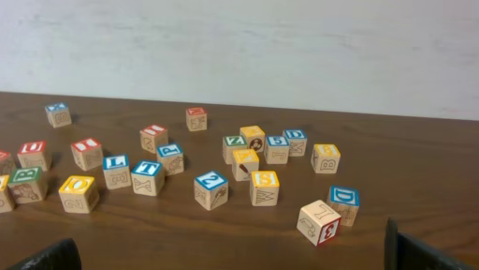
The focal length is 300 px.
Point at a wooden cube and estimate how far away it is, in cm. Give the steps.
Position in the image: (319, 219)
Endpoints: (301, 208), (333, 235)
Size in pixels = sqrt((333 - 301)^2 + (235 - 208)^2) = 42 px
Real size ≈ 4.5 cm
Depth = focal length * real size / size in pixels = 300 * 4.5 / 42 = 32.1 cm
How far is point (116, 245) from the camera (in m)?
0.31
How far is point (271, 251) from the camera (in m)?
0.30
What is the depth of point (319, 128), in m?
0.54
